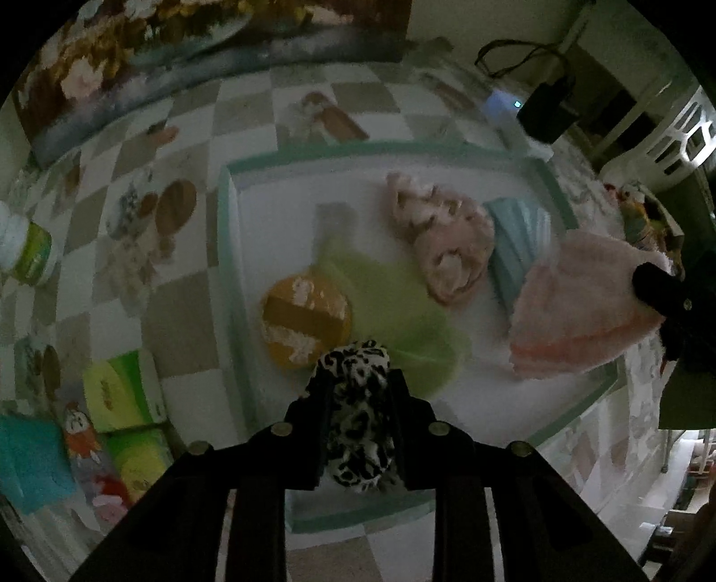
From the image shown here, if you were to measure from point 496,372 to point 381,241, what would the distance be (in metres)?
0.12

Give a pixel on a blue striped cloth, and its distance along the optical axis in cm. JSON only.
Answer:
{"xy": [520, 237], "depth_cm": 17.5}

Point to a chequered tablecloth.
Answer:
(134, 148)

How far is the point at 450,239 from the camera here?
6.34 inches

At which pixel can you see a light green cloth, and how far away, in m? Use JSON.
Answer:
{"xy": [393, 313], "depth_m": 0.155}

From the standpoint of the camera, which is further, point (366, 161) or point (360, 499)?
point (366, 161)

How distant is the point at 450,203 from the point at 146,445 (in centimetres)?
25.5

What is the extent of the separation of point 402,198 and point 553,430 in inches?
7.89

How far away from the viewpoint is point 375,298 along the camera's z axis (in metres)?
0.16

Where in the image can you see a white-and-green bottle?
(26, 250)

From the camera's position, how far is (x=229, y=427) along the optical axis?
5.78 inches

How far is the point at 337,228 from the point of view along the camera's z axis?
0.597 feet

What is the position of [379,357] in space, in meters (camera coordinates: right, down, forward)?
(0.010, 0.023, 0.125)

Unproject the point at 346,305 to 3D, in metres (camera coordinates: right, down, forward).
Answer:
(-0.006, -0.001, 0.151)

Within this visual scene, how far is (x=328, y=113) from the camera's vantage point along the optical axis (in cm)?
21.2

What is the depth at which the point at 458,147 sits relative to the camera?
0.620 ft

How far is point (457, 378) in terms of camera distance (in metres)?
0.17

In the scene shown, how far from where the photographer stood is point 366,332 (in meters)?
0.15

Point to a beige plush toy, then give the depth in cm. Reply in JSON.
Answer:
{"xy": [443, 241], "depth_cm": 16.0}

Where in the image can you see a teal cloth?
(31, 466)

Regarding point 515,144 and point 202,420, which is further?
point 515,144

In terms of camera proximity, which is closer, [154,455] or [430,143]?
[154,455]

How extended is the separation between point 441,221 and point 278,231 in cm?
10.8
